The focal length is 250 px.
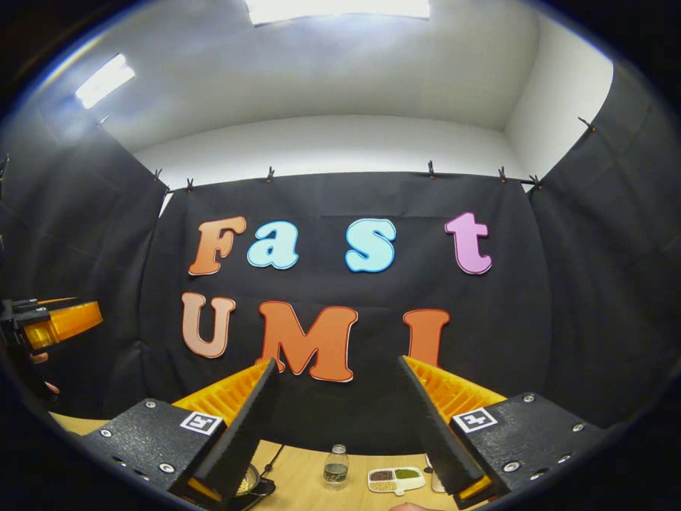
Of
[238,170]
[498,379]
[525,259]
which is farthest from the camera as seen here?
[238,170]

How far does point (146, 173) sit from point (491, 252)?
5.890 ft

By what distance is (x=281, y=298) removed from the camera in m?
0.851

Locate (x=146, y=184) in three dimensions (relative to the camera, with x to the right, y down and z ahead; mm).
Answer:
(-1062, -436, 966)

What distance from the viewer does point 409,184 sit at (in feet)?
3.409

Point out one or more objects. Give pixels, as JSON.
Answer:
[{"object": "white divided dish", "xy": [396, 478]}]

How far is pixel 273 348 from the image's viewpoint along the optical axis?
2.622ft

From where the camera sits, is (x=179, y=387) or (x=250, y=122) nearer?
(x=179, y=387)

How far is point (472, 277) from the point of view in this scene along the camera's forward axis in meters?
0.849

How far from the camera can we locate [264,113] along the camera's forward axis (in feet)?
7.343

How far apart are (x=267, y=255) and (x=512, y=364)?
1.109 metres

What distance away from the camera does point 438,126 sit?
2254 mm

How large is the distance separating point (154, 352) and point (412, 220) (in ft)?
4.246

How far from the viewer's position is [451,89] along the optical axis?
1746 millimetres

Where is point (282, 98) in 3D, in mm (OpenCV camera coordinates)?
(-608, -1891, 2040)

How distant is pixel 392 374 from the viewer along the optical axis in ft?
2.558

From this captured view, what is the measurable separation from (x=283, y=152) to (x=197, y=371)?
7.166 ft

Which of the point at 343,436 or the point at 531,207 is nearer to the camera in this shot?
the point at 343,436
